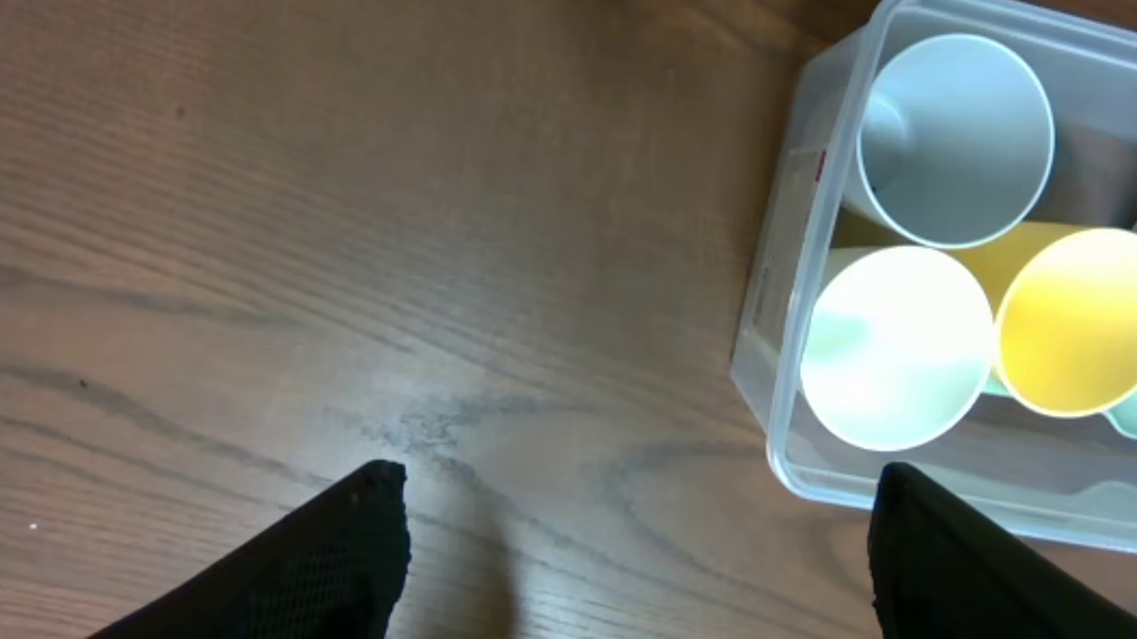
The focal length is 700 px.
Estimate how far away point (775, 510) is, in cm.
35.8
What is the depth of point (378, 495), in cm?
8.6
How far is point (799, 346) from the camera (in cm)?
24.6
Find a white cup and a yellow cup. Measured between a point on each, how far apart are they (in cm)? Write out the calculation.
White cup: pixel (898, 355), depth ≈ 26.3 cm
Yellow cup: pixel (1077, 281), depth ≈ 27.7 cm
Difference across the image ≈ 8.2 cm
Depth difference = 27.7 - 26.3 = 1.4 cm
Straight-line distance = √(difference across the image² + depth difference²) = √(8.2² + 1.4²) = 8.3 cm
